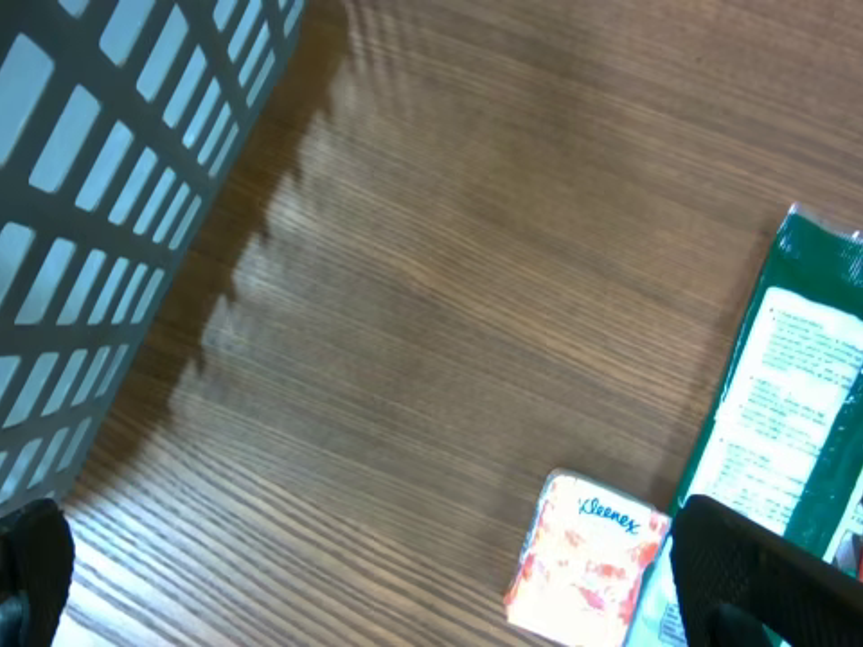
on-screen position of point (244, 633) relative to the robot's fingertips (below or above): Below.
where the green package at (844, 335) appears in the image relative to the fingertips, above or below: Above.
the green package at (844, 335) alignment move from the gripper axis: 0.226m right, then 0.055m down.
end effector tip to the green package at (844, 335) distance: 0.293m.
